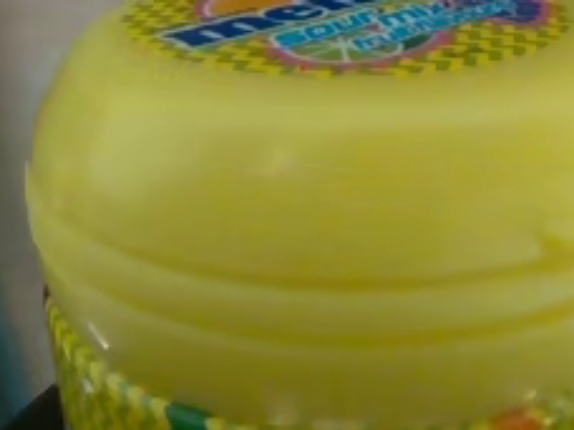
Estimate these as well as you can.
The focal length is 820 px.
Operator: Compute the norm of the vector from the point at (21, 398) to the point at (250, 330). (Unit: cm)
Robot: 14.0 centimetres.
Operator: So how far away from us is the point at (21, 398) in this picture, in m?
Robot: 0.186 metres.
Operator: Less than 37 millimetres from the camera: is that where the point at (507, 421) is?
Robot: No.
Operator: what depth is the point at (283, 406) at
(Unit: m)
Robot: 0.060 metres.
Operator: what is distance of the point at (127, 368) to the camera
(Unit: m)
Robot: 0.065 metres.
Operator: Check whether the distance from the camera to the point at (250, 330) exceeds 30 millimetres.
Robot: Yes.
